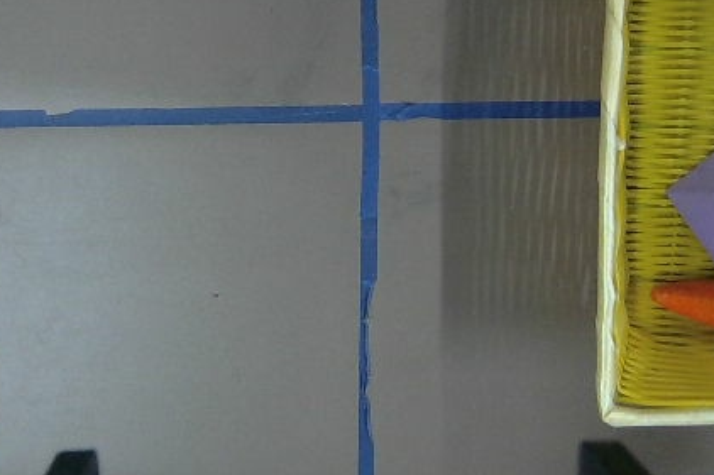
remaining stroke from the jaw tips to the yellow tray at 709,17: 299 mm
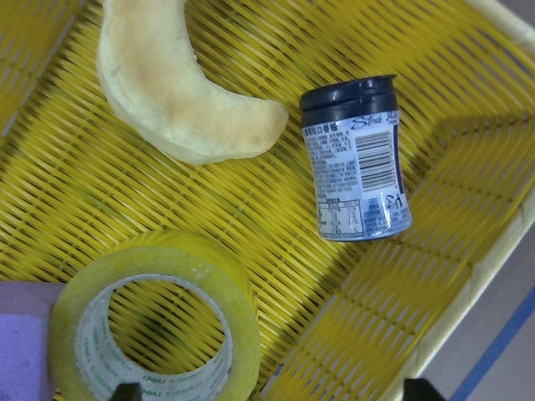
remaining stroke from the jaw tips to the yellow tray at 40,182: 108 mm
